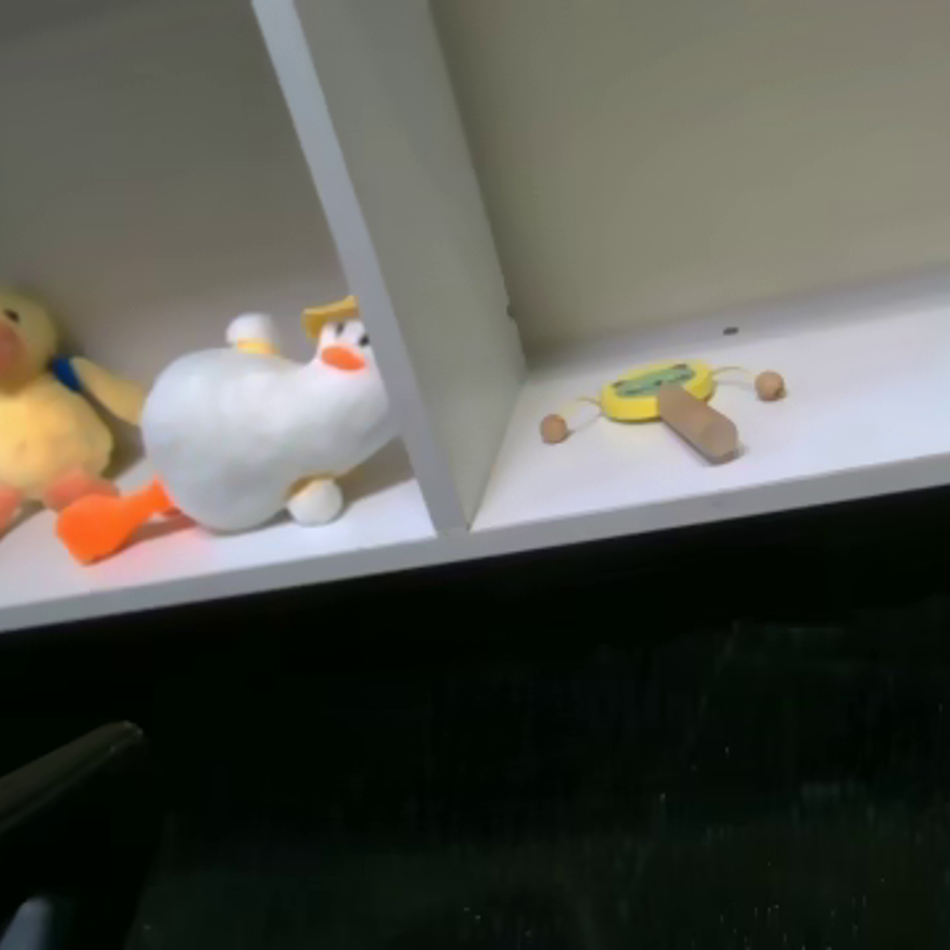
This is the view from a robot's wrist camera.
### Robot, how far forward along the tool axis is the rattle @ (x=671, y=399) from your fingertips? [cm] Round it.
27 cm

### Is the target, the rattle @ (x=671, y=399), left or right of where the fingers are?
right

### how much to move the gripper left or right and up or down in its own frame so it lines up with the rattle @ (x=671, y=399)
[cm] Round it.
right 4 cm / down 7 cm

